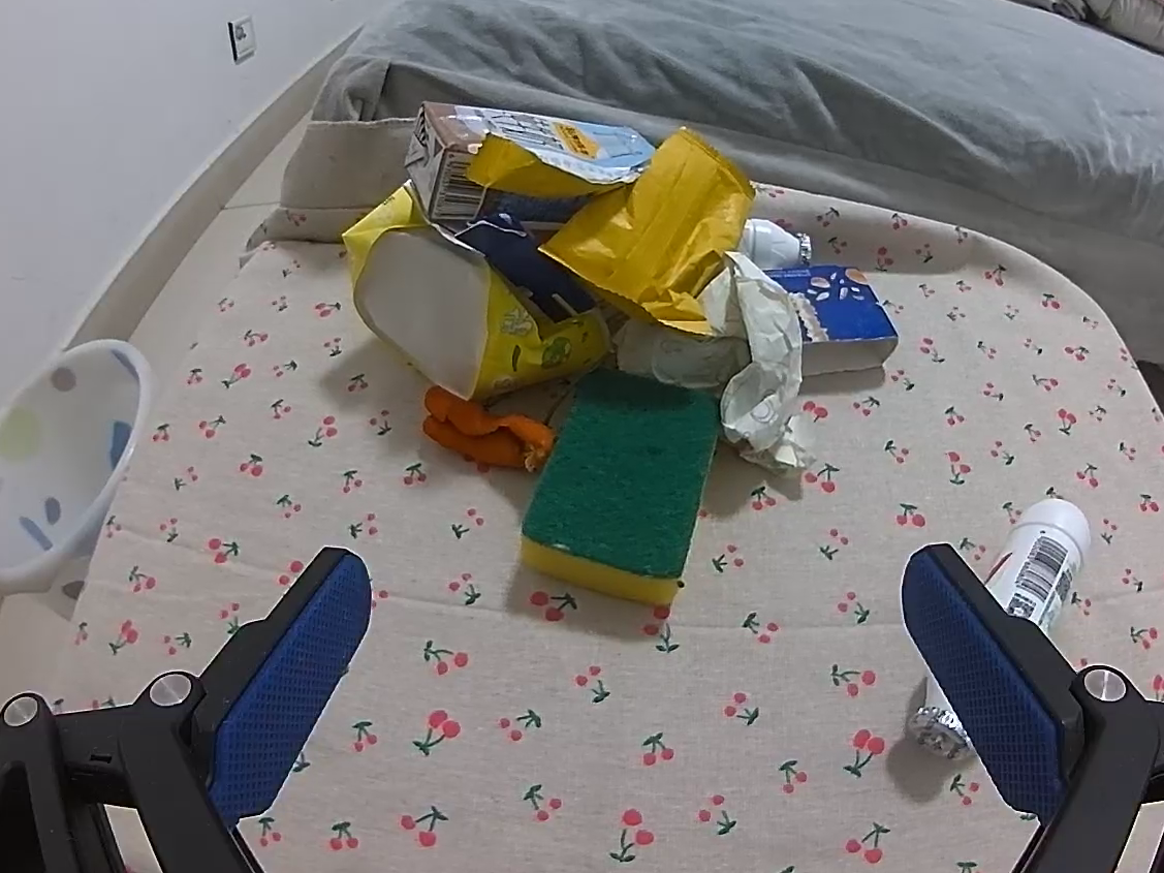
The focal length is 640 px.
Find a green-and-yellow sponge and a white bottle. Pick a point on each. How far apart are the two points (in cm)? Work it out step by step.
Green-and-yellow sponge: pixel (610, 518), depth ≈ 21.9 cm
White bottle: pixel (1046, 550), depth ≈ 20.1 cm
Offset in the image plane ≈ 16.7 cm
Depth offset = 21.9 − 20.1 = 1.8 cm
Total distance = √(offset in the image plane² + depth offset²) = √(16.7² + 1.8²) = 16.8 cm
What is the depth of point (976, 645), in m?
0.078
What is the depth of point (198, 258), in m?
0.879
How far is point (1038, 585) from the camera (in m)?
0.191
